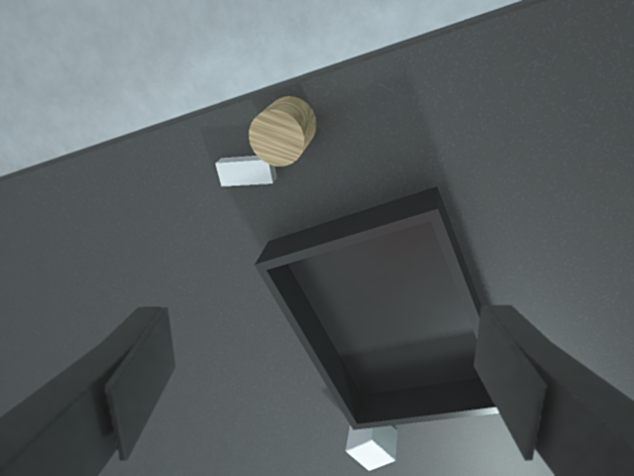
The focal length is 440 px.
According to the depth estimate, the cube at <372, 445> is 455 mm from the camera.
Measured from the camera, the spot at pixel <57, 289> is 495 mm away.
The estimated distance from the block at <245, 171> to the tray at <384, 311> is 179 mm.
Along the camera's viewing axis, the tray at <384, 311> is 408 mm out.
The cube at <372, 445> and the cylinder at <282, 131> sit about 334 mm from each other.
